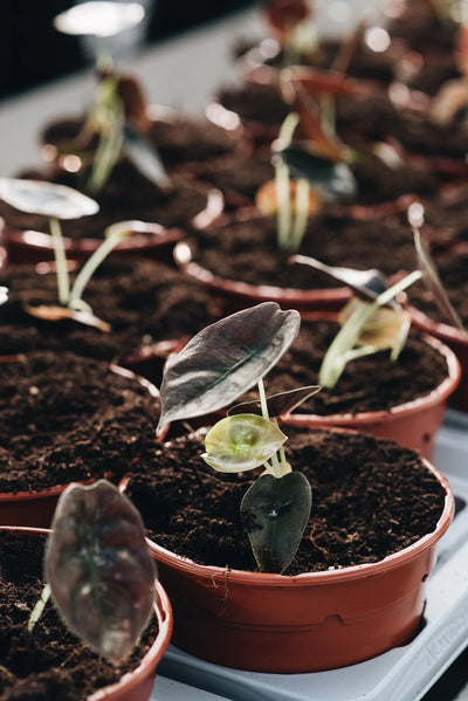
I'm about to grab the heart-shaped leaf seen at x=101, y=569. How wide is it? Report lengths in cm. It measures about 3.4 cm.
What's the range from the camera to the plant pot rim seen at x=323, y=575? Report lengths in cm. That's 57.6 cm.
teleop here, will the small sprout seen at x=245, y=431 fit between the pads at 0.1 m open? Yes.
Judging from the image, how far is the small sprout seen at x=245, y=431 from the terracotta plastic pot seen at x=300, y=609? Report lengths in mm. Approximately 70 mm.
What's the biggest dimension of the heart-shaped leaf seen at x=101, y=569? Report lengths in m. Probably 0.056 m.
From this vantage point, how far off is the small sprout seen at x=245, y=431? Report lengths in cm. 56.7 cm from the camera.
